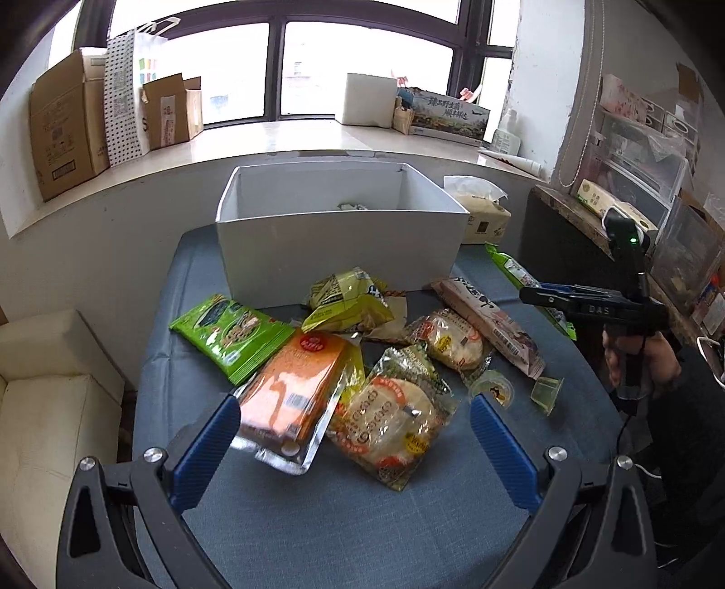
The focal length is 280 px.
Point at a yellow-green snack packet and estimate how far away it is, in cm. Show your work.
Location: (345, 301)
Opposite edges: (301, 325), (379, 290)
Apparent size = √((379 - 301)² + (325 - 290)²) = 85 px
Physical size ≈ 8.0 cm
Depth = focal length × physical size / apparent size = 280 × 8.0 / 85 = 26.4 cm
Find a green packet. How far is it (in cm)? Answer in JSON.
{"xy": [238, 336], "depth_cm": 25.0}
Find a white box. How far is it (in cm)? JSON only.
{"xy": [283, 232], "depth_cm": 25.8}
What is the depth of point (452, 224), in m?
0.306
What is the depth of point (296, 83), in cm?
70.9
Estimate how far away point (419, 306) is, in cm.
35.2
